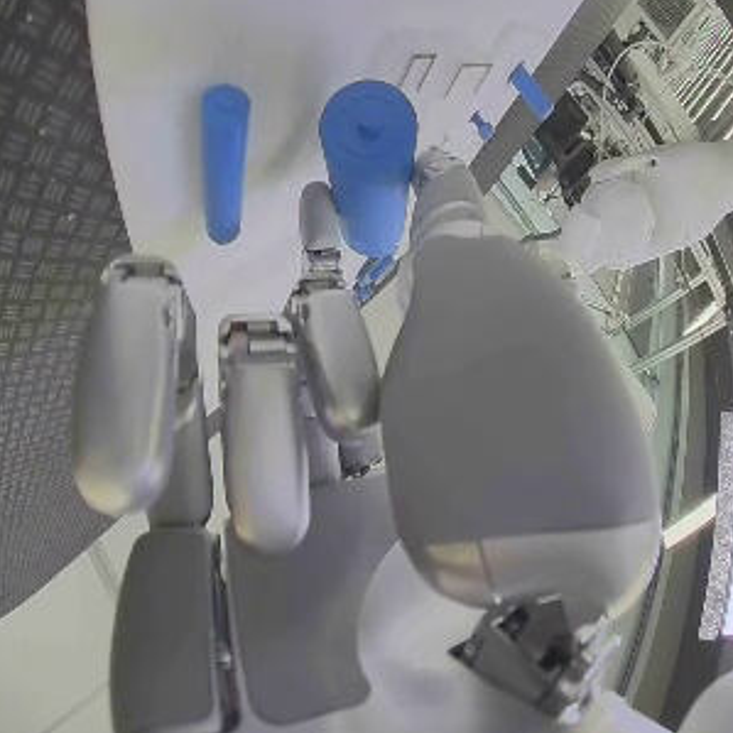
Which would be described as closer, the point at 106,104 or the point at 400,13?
the point at 106,104

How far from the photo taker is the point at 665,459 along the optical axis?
5.764 ft

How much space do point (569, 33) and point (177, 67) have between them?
1.363ft

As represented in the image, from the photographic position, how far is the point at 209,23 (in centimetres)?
6.1

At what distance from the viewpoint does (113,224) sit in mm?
93

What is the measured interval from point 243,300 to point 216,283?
0.037 meters

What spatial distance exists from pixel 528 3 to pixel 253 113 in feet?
0.659

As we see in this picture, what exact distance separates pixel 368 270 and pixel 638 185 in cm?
33.6

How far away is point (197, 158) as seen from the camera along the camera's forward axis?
96 millimetres

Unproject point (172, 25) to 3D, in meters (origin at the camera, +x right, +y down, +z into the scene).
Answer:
(-0.050, -0.063, 0.055)

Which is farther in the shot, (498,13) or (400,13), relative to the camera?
(498,13)

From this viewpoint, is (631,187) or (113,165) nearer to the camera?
(113,165)

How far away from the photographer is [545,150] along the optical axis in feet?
4.857

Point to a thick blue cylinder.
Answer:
[371, 165]

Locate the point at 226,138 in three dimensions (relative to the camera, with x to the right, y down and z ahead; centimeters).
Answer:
(-4.1, -5.0, 8.0)

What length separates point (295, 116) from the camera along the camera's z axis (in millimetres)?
112

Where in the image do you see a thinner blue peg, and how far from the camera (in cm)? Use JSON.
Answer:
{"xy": [224, 155], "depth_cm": 8.4}

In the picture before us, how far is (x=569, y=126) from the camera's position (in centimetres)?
135.3

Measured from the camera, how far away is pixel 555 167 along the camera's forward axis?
4.985ft
